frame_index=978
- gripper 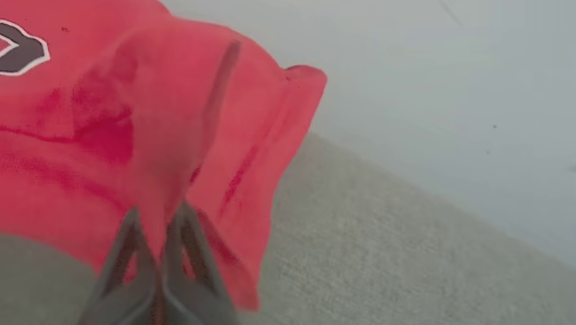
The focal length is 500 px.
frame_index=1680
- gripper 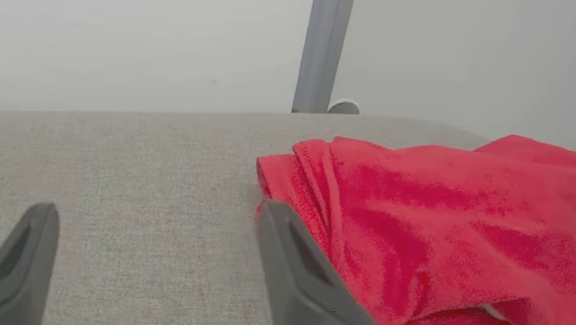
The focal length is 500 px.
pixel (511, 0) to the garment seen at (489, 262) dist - 52 centimetres.
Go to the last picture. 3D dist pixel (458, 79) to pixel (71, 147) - 54 centimetres.
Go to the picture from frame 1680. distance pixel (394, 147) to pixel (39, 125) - 27 centimetres.
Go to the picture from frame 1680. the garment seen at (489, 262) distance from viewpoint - 24 centimetres.
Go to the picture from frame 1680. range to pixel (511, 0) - 67 centimetres.
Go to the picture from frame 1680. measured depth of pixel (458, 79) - 72 centimetres.
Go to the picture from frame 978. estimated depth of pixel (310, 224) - 26 centimetres.
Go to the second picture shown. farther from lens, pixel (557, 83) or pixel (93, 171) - Pixel (557, 83).
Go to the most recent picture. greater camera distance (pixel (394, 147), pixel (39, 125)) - Pixel (394, 147).
